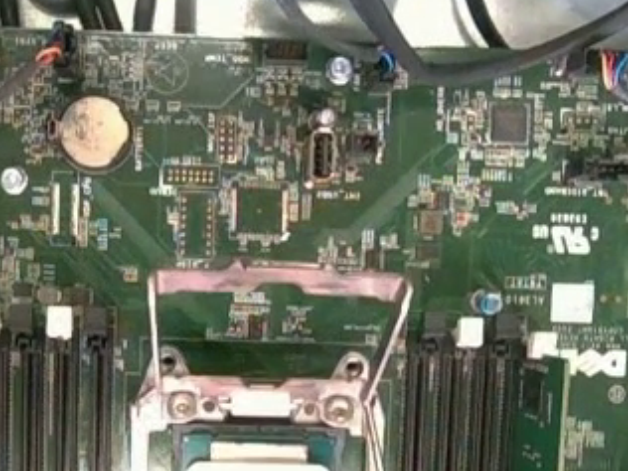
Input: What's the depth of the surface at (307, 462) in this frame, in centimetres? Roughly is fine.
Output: Approximately 23 centimetres.
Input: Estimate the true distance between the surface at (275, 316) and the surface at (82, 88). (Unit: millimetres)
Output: Approximately 89 millimetres.
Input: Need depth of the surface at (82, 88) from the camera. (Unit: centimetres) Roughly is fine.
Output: Approximately 23 centimetres.
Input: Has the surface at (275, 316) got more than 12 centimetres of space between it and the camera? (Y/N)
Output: Y.
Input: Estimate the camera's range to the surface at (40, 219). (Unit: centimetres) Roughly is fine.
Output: Approximately 23 centimetres.
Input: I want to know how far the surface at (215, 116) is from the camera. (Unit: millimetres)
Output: Approximately 238 millimetres.
